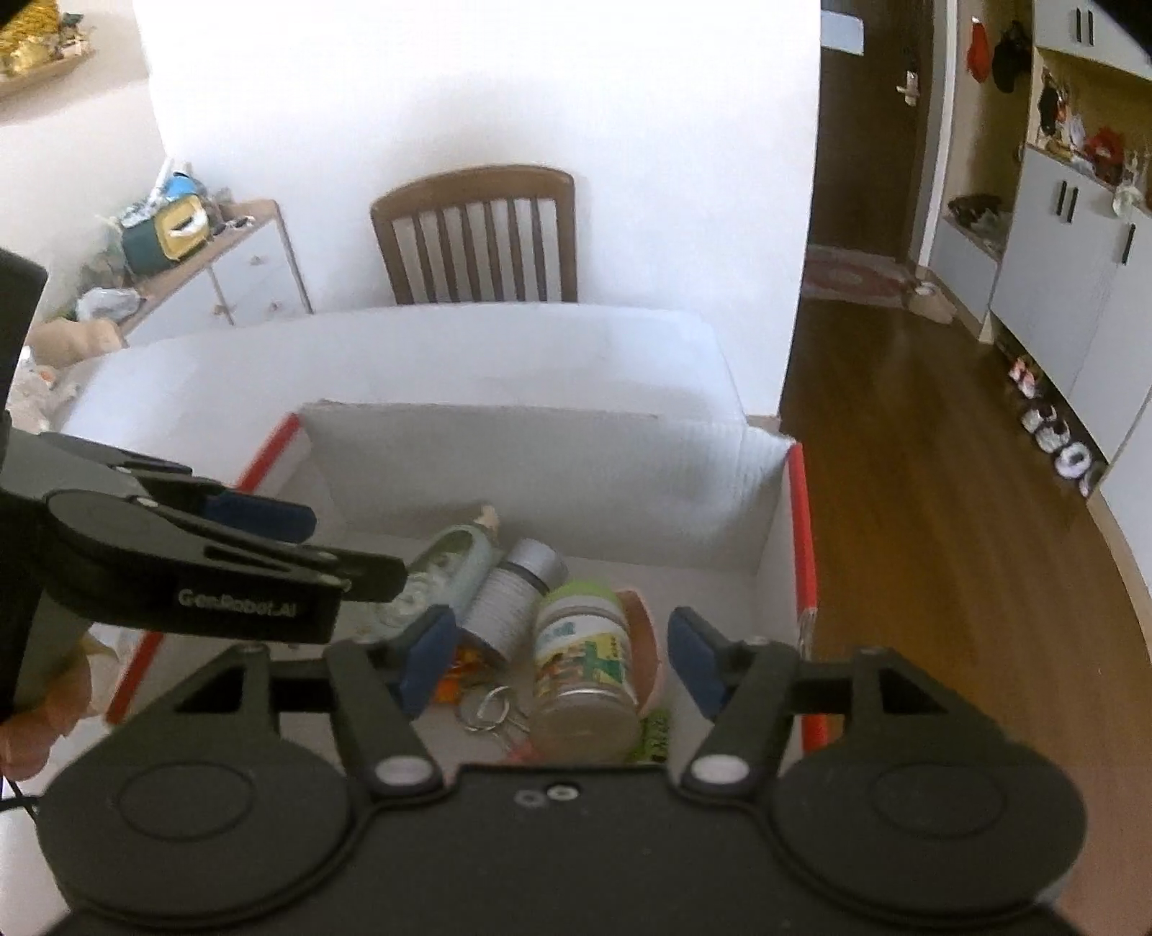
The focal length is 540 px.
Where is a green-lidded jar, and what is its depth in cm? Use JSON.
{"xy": [585, 719], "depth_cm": 19.4}
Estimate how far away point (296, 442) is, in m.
0.282
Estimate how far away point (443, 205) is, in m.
1.035
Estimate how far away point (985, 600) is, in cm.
103.9
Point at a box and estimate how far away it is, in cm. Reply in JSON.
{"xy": [682, 511], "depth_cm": 28.3}
